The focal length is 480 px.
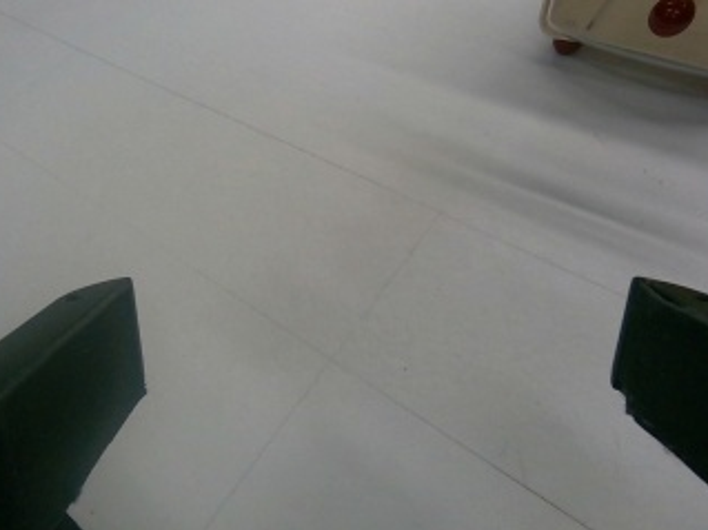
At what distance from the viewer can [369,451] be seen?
7.36 inches

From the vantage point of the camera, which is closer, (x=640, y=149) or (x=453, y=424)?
(x=453, y=424)

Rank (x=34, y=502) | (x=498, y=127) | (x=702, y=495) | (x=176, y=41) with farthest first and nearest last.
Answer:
1. (x=176, y=41)
2. (x=498, y=127)
3. (x=702, y=495)
4. (x=34, y=502)

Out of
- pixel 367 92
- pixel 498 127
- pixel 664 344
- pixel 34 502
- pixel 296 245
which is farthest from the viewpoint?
pixel 367 92

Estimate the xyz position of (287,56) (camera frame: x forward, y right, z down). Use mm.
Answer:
(323, -45, -141)

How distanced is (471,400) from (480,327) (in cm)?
3.3

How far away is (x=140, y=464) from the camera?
0.625ft

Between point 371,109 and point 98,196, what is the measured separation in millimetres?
167

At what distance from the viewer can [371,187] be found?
0.842 feet

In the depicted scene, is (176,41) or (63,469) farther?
(176,41)

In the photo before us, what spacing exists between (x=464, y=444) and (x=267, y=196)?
0.16 metres

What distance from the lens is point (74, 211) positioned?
0.27 metres

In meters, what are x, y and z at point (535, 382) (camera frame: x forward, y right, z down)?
(0.196, 0.073, 0.047)

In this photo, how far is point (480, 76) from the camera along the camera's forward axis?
29.5 cm

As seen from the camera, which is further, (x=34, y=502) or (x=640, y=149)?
(x=640, y=149)

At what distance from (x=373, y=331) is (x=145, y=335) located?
10.7 centimetres

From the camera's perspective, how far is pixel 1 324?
9.07 inches

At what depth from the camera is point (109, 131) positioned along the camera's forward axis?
0.30 m

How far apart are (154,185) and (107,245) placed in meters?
0.04

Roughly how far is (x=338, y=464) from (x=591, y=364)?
0.357 feet

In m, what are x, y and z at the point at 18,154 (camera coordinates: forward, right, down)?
(0.295, -0.213, -0.071)

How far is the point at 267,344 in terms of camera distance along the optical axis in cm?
21.4

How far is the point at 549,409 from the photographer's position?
0.19 m
